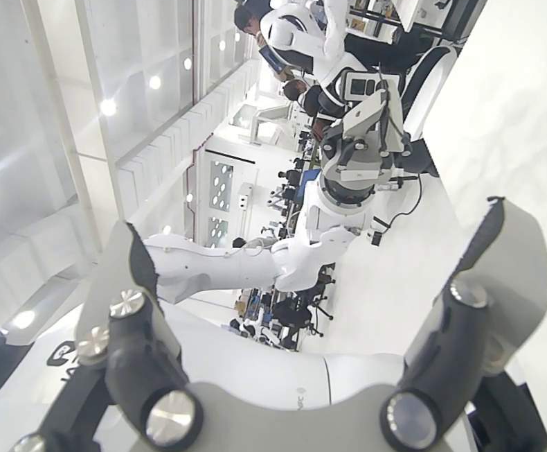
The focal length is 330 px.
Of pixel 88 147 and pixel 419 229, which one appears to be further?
pixel 88 147

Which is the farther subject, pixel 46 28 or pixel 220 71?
pixel 220 71

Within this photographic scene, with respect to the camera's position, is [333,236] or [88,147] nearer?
[333,236]

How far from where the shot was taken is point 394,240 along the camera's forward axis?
8.646 ft

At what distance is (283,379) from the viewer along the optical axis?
44.4 cm

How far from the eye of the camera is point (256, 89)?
582.9 centimetres

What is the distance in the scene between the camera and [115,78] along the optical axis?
4.36m

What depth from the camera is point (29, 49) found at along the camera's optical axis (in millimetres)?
3347

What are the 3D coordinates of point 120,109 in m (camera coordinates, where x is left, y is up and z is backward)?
(2.150, 1.711, -4.593)

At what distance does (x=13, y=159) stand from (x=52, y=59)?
1.21 metres

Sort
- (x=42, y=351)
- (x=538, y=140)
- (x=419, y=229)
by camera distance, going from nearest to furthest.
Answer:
1. (x=538, y=140)
2. (x=42, y=351)
3. (x=419, y=229)

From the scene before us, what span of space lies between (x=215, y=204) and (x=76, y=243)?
226.4 centimetres

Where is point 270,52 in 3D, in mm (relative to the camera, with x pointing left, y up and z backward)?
(-1, 989, -1707)

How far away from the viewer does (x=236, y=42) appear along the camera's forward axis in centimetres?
586.7

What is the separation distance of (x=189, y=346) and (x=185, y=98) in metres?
6.09

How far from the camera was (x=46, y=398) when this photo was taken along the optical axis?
369 mm

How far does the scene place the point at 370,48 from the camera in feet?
6.79

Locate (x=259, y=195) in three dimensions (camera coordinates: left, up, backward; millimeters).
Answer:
(163, 590, -5755)

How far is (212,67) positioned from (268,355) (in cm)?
662.8

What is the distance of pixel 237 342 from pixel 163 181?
5.27 m

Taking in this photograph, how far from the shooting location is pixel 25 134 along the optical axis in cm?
374.3

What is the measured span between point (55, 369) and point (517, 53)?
26.00 inches

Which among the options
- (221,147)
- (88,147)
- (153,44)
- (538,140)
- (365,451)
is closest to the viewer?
(365,451)
